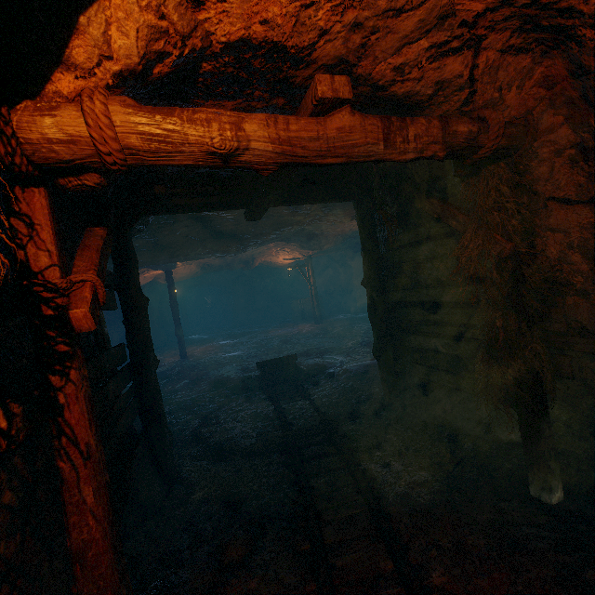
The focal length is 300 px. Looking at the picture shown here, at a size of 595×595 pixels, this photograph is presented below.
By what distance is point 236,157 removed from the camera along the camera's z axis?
2072mm

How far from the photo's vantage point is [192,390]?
966 cm

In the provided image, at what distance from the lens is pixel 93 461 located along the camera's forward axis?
201 centimetres

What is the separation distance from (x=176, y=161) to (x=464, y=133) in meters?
2.38

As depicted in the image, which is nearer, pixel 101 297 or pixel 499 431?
pixel 101 297

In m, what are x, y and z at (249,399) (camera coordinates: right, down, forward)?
(-1.24, 2.63, 7.69)

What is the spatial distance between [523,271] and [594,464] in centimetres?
255

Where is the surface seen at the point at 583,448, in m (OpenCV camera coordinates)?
(3.48, 1.84, 3.62)

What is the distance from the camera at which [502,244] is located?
3.05 m

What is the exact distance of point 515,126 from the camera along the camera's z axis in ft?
9.20

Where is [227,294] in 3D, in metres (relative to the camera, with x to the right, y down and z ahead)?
(-7.11, -0.33, 30.12)

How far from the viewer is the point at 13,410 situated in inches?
61.9

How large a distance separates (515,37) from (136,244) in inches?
379

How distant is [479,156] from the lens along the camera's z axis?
9.20 ft

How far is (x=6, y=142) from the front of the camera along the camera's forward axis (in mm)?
1560

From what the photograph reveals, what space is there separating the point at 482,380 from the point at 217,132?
382 cm

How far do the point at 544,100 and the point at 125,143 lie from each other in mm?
3503

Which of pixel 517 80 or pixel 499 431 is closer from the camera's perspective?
pixel 517 80

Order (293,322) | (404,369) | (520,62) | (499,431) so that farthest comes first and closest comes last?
(293,322) > (404,369) > (499,431) > (520,62)

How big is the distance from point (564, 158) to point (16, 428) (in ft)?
15.5

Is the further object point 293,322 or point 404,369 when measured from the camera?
point 293,322

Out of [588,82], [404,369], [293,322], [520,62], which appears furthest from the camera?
[293,322]

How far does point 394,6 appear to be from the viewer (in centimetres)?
204
